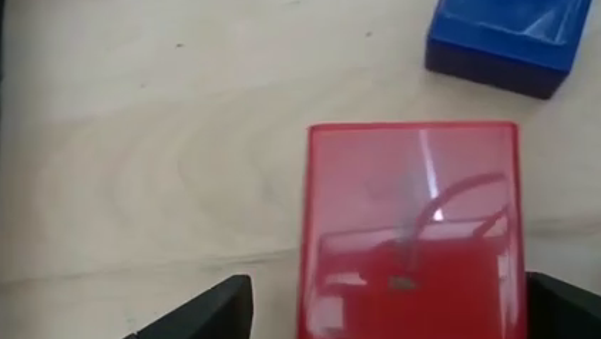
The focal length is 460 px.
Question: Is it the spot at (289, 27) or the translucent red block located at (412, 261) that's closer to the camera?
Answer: The translucent red block located at (412, 261).

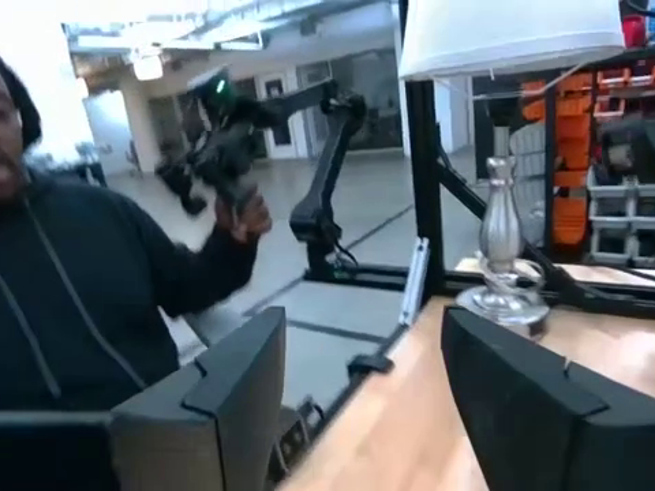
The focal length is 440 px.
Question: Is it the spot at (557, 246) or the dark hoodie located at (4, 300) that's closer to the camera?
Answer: The dark hoodie located at (4, 300).

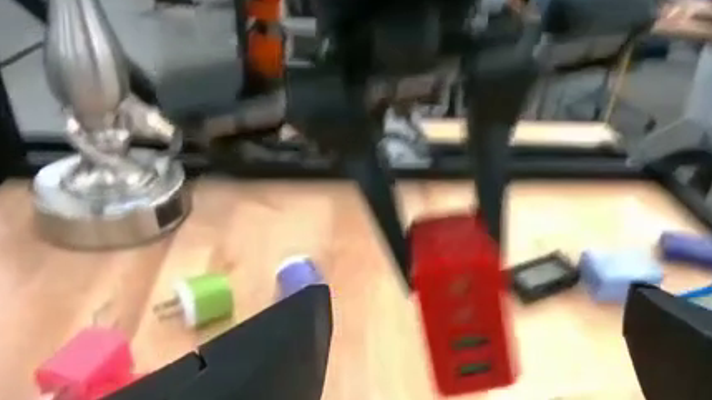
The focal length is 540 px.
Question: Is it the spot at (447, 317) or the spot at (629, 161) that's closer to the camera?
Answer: The spot at (447, 317).

